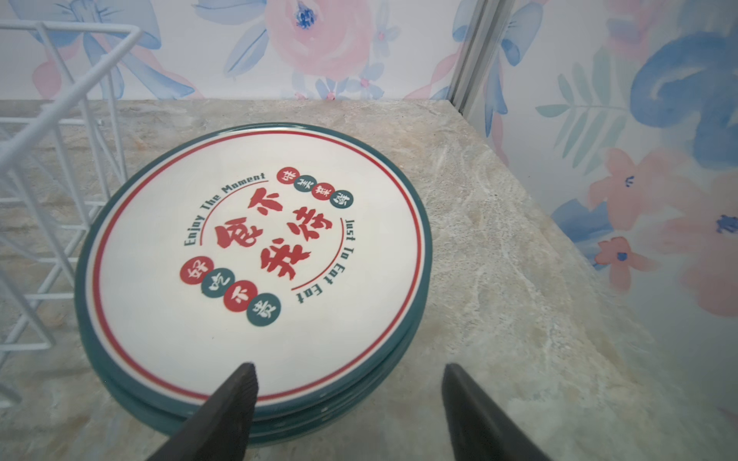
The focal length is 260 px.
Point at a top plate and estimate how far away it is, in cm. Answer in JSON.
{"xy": [257, 250], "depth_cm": 16.6}
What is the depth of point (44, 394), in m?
0.137
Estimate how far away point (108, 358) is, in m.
0.111
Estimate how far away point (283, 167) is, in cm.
20.3
